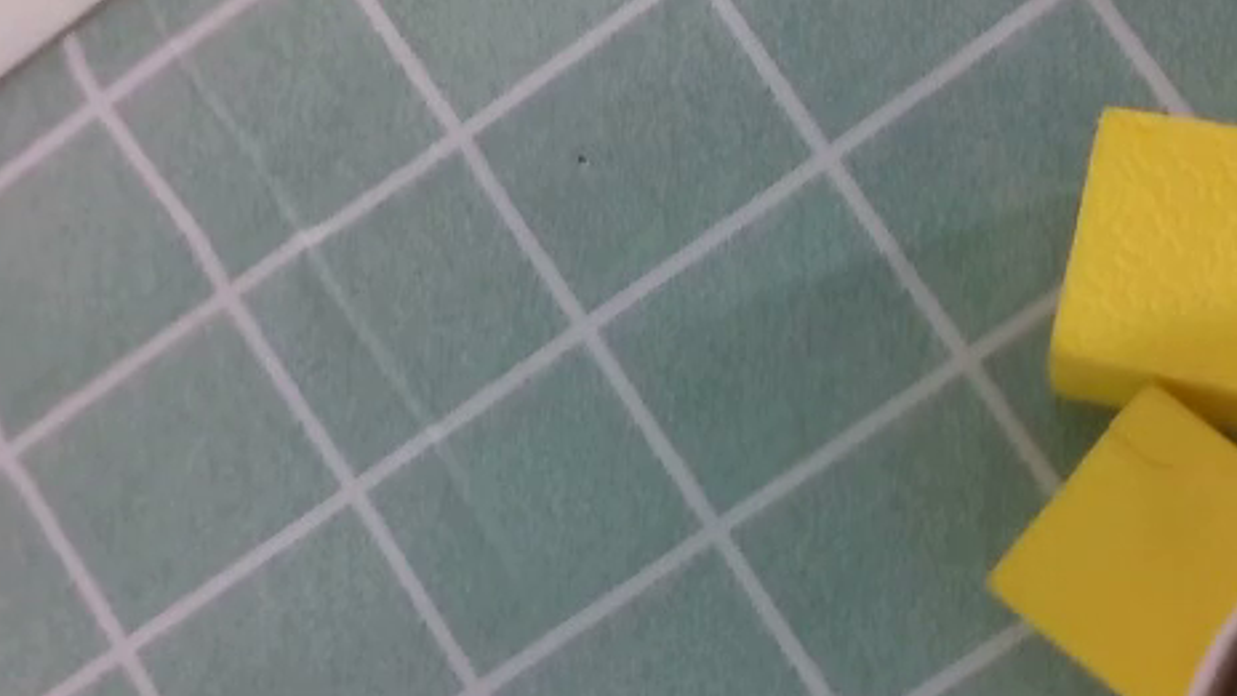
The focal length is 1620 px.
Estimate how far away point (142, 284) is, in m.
0.30
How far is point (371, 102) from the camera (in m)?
0.30
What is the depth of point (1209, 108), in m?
0.27
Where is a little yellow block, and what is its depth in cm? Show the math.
Position in the image: (1214, 230)
Endpoints: (1181, 397), (1234, 128)
Size in the image = sqrt((1234 - 1181)**2 + (397 - 128)**2) = 274 px
Real size ~ 3.9 cm
Depth = focal length * real size / size in the image = 1620 * 3.9 / 274 = 23.1 cm
